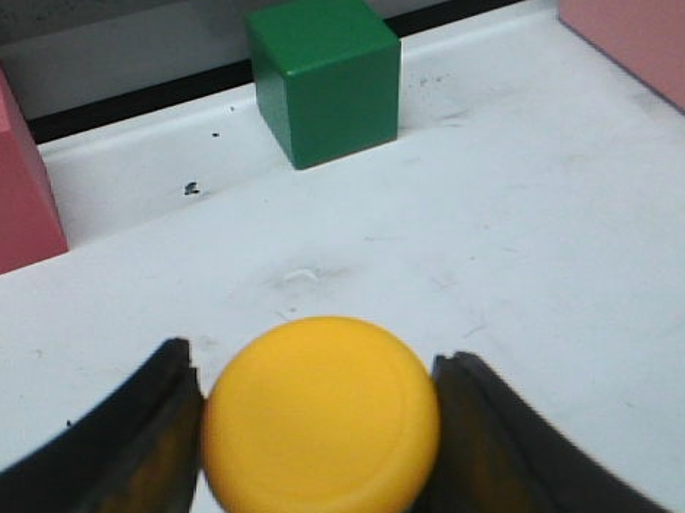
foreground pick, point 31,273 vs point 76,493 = point 76,493
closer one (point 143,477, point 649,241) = point 143,477
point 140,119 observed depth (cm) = 32.6
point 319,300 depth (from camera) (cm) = 25.5
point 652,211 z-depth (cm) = 27.9
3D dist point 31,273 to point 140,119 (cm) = 9.4
